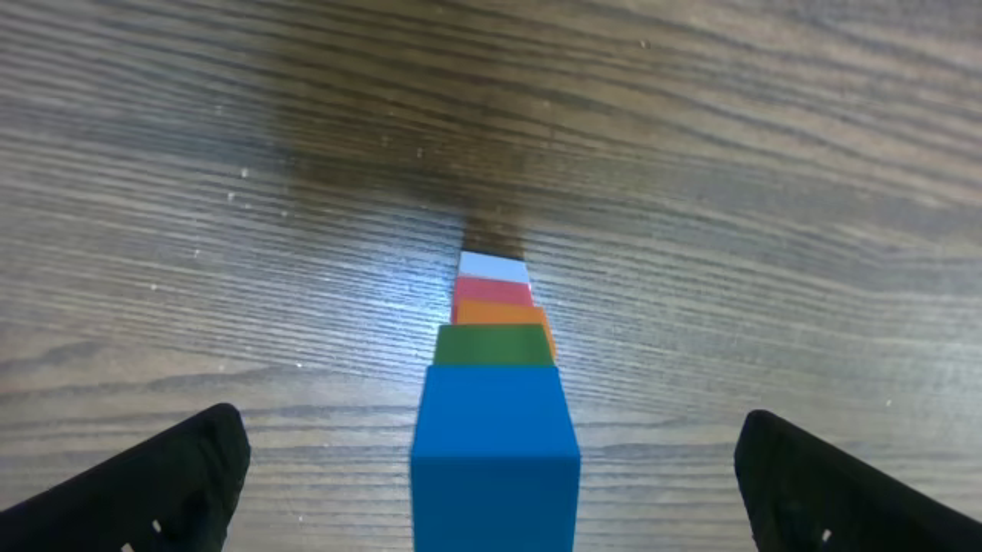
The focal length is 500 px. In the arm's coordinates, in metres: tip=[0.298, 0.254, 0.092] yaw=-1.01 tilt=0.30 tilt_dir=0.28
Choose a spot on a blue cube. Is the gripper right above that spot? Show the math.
Blue cube: pixel (496, 451)
Going straight down, the gripper lands at: (493, 429)
Offset right in the picture ≈ 0.000 m
Offset up in the picture ≈ 0.004 m
Picture right, in the arm's axes = (cos(yaw), sin(yaw)) = (cos(-1.01), sin(-1.01)) = (0.532, -0.847)
Picture up, in the arm's axes = (-sin(yaw), cos(yaw)) = (0.847, 0.532)
Move = offset right × picture right + offset up × picture up = 0.000 × (0.532, -0.847) + 0.004 × (0.847, 0.532) = (0.003, 0.002) m
Goal = tip + move = (0.298, 0.254) + (0.003, 0.002) = (0.301, 0.256) m
Distance to move = √(0.003² + 0.002²) = 0.004 m
Lined up (within 0.02 m)? 0.004 < 0.02, so yes
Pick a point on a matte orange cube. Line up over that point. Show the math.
Matte orange cube: pixel (476, 312)
Going straight down, the gripper lands at: (493, 429)
Offset right in the picture ≈ -0.004 m
Offset up in the picture ≈ 0.007 m
Picture right, in the arm's axes = (cos(yaw), sin(yaw)) = (cos(-1.01), sin(-1.01)) = (0.532, -0.847)
Picture up, in the arm's axes = (-sin(yaw), cos(yaw)) = (0.847, 0.532)
Move = offset right × picture right + offset up × picture up = -0.004 × (0.532, -0.847) + 0.007 × (0.847, 0.532) = (0.004, 0.007) m
Goal = tip + move = (0.298, 0.254) + (0.004, 0.007) = (0.302, 0.261) m
Distance to move = √(0.004² + 0.007²) = 0.008 m
Lined up before the move (within 0.02 m)? 0.008 < 0.02, so yes
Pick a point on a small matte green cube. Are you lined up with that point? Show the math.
Small matte green cube: pixel (471, 345)
Going straight down, the gripper lands at: (493, 429)
Offset right in the picture ≈ -0.005 m
Offset up in the picture ≈ 0.008 m
Picture right, in the arm's axes = (cos(yaw), sin(yaw)) = (cos(-1.01), sin(-1.01)) = (0.532, -0.847)
Picture up, in the arm's axes = (-sin(yaw), cos(yaw)) = (0.847, 0.532)
Move = offset right × picture right + offset up × picture up = -0.005 × (0.532, -0.847) + 0.008 × (0.847, 0.532) = (0.004, 0.008) m
Goal = tip + move = (0.298, 0.254) + (0.004, 0.008) = (0.302, 0.262) m
Distance to move = √(0.004² + 0.008²) = 0.009 m
Lined up (within 0.02 m)? 0.009 < 0.02, so yes
